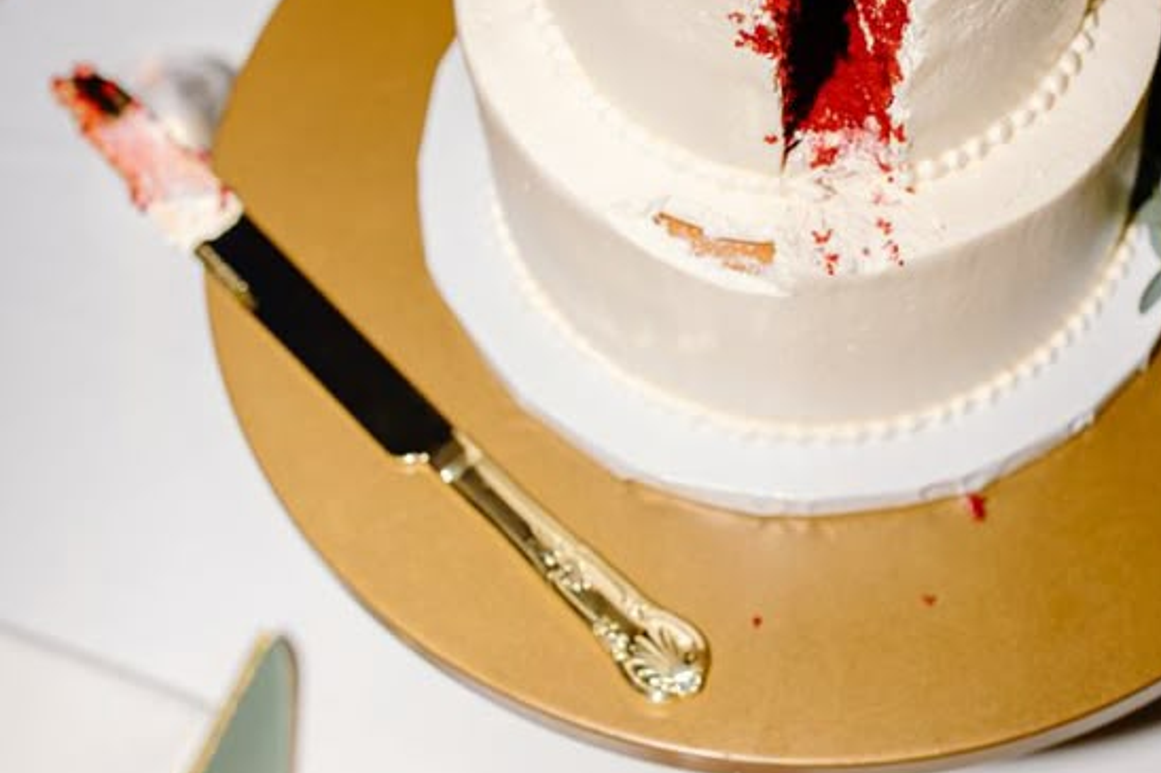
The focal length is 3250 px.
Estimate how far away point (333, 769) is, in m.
1.110
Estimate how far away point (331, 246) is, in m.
1.110
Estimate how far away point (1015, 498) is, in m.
1.057
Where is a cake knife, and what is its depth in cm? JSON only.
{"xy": [376, 382], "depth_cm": 106.2}
